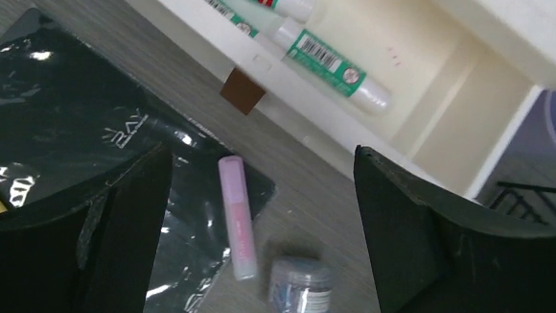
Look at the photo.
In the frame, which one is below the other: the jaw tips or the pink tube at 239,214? the pink tube at 239,214
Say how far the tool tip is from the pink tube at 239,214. 23.0 centimeters
